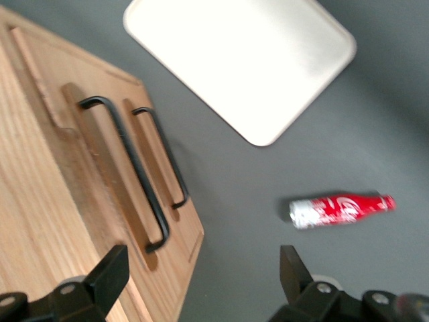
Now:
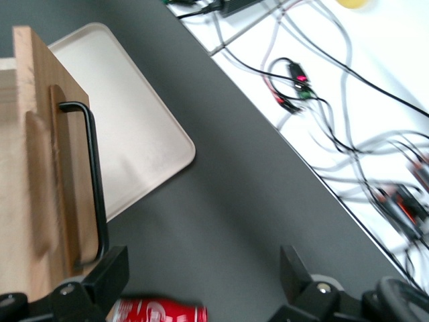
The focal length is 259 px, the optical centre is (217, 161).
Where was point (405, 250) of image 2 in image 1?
out of view
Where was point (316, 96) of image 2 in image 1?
out of view
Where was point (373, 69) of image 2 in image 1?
out of view
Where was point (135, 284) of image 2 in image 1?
[315, 187]
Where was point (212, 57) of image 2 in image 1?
out of view
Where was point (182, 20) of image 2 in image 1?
out of view
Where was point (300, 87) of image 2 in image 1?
out of view
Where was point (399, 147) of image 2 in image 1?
out of view
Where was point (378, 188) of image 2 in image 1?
out of view
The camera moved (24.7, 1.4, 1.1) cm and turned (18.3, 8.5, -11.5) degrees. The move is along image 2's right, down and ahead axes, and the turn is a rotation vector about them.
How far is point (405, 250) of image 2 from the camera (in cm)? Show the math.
Same point in image 1: out of view, so can't triangulate
Estimated depth ≈ 54.1 cm
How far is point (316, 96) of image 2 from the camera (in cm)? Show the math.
Same point in image 1: out of view, so can't triangulate
Estimated depth ≈ 59.7 cm
